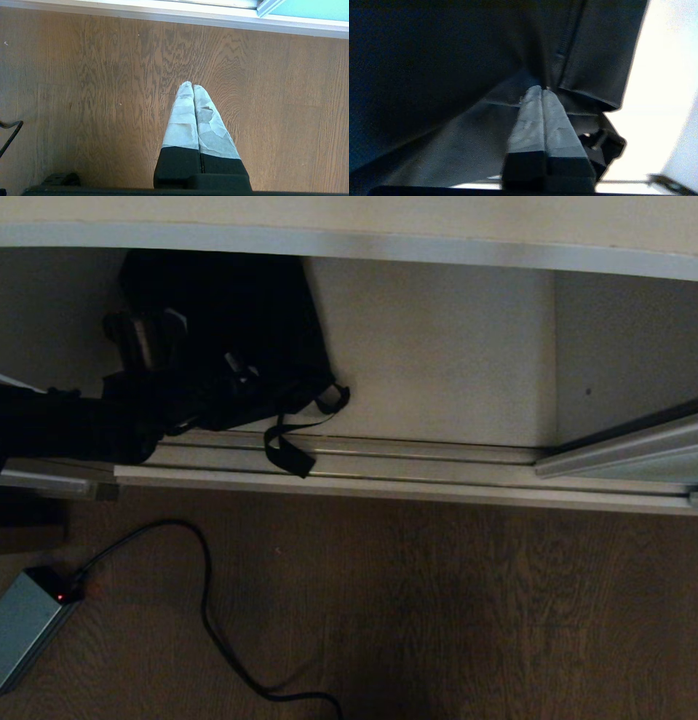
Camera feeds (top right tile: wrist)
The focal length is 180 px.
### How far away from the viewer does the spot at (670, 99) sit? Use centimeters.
about 41.8 cm

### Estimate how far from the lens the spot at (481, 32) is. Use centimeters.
about 14.2 cm

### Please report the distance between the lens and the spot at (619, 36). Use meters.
about 0.190 m

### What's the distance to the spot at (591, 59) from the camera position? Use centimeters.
about 18.6 cm

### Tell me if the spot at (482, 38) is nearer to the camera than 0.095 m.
no

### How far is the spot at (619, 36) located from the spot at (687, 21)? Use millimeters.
about 313 mm

